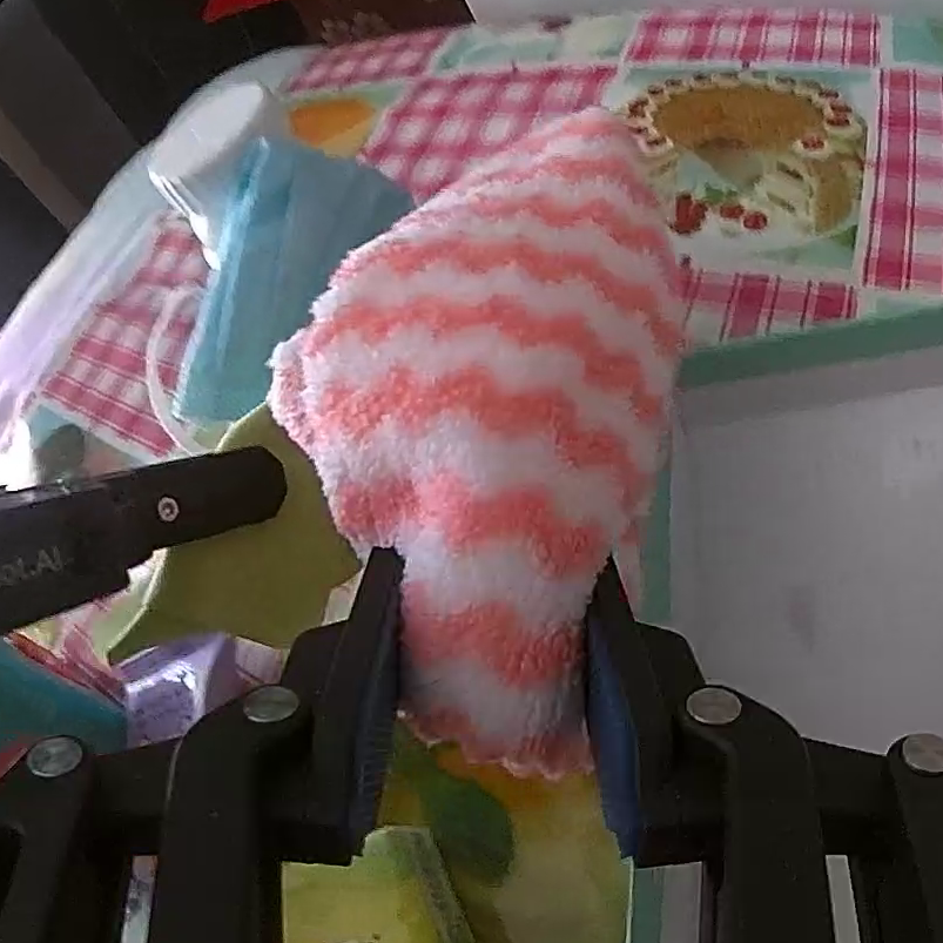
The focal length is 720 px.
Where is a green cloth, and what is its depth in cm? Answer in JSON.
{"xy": [263, 580], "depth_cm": 17.2}
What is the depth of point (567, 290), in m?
0.128
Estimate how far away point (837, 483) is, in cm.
17.4
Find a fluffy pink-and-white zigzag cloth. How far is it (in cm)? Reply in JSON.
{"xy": [471, 390], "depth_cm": 11.1}
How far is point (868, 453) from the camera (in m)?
0.174
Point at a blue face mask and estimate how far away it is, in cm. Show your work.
Position in the image: (302, 209)
Edge pixels: (182, 372), (343, 159)
Size in pixels = √((343 − 182)² + (372 − 159)²) = 267 px
True size ≈ 8.4 cm
Depth = focal length × true size ÷ size in pixels = 720 × 8.4 ÷ 267 = 22.7 cm
